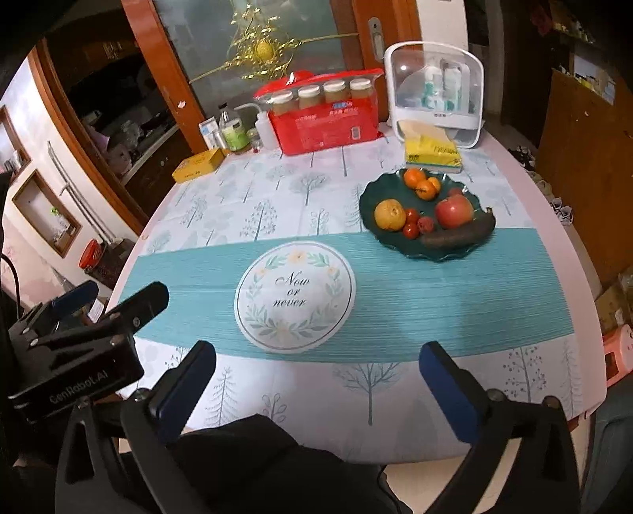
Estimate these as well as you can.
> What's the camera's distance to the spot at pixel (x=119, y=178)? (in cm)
Roughly 106.3 cm.
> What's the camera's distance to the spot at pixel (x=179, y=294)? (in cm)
Roughly 44.0 cm.
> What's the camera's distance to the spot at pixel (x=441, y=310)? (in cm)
Roughly 31.5 cm.
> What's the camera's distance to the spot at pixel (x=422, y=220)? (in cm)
Roughly 37.2 cm.
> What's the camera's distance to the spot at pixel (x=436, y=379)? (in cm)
Roughly 9.5 cm.
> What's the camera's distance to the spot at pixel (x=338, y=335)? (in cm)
Roughly 33.3 cm.
